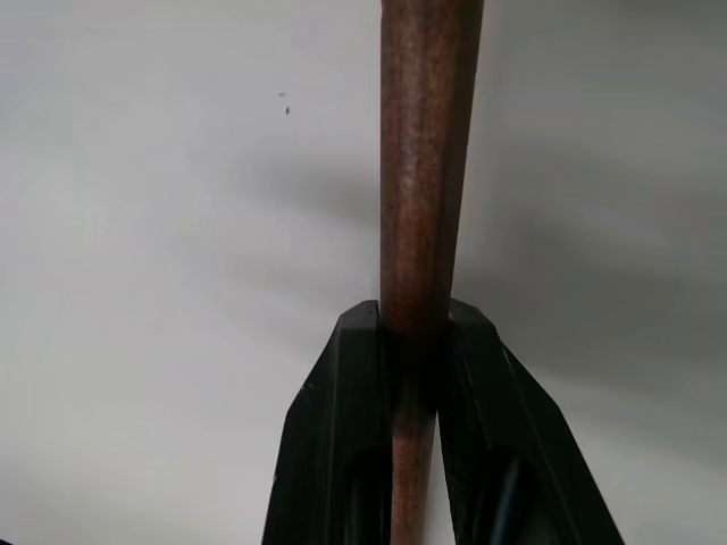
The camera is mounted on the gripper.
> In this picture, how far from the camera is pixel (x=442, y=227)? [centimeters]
Roughly 7.0 cm.
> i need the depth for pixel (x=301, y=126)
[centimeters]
Roughly 10.5 cm.
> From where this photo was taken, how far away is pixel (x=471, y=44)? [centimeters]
Roughly 6.2 cm.
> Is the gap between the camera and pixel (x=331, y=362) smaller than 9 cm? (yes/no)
Yes.
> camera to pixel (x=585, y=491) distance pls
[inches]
Roughly 2.3 in.
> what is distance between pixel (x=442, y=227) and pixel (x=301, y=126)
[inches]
Roughly 2.0 in.
